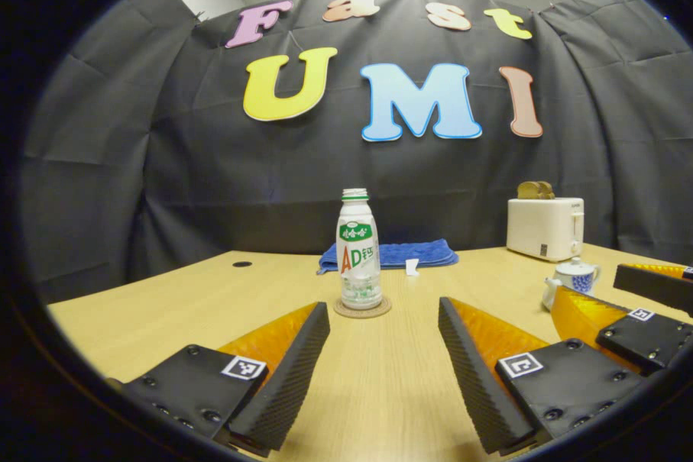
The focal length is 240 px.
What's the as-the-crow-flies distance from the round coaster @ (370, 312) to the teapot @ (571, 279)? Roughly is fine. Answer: around 12 inches
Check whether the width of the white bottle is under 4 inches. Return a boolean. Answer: true
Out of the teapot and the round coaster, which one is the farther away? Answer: the round coaster
